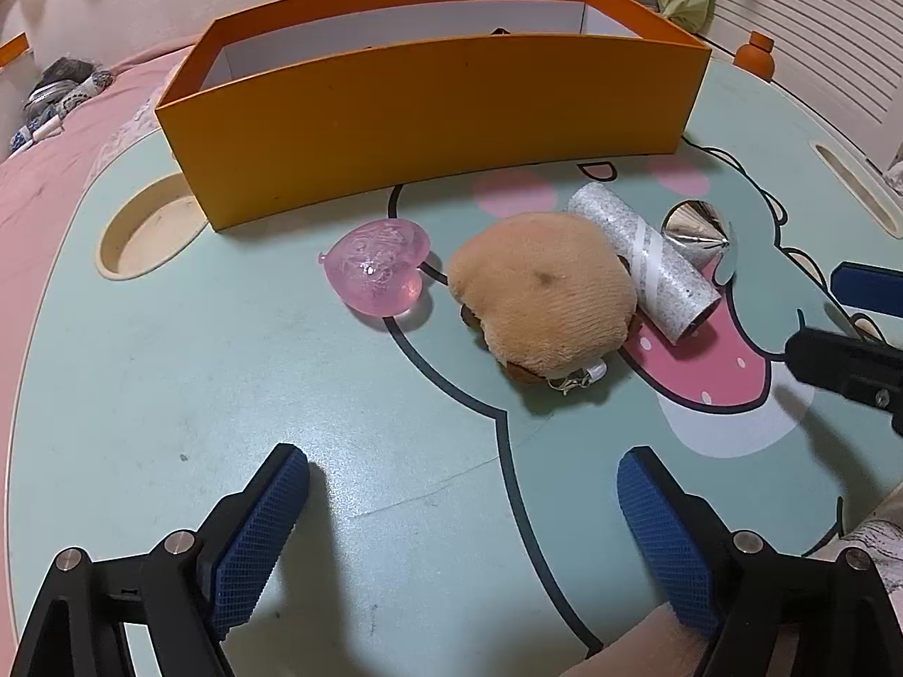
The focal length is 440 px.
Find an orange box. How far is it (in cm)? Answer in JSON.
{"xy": [347, 91], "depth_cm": 13.8}
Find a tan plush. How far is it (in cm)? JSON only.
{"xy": [543, 283], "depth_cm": 11.8}
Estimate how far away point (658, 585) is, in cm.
9.8
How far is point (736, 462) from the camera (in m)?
0.12
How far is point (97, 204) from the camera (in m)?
0.19
